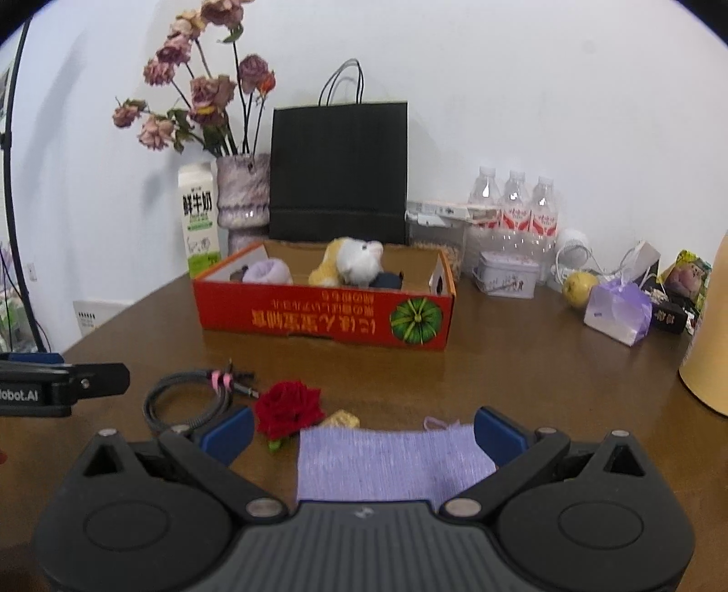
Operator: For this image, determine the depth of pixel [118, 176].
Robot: 714mm
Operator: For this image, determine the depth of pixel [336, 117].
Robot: 503mm
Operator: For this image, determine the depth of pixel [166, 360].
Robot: 354mm
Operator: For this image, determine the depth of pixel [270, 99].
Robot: 589mm
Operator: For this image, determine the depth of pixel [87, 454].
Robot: 60mm
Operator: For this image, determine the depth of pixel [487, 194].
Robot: 592mm
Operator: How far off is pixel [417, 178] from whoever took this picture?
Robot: 629mm
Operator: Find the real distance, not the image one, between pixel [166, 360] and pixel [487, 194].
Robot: 612mm
